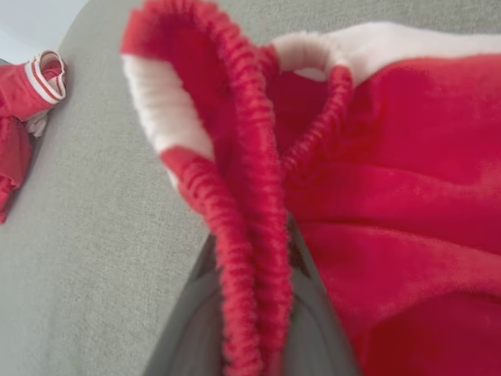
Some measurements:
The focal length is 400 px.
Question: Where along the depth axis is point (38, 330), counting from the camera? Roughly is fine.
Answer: 16 inches

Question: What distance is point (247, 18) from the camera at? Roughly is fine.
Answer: 11 inches

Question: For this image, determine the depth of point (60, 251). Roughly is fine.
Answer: 15 inches

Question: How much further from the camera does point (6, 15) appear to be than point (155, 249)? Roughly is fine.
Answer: 24 inches

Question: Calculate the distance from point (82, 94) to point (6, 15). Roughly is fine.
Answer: 24 inches

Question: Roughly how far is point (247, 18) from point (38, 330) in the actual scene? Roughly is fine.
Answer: 14 inches

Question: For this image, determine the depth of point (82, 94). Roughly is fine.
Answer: 18 inches

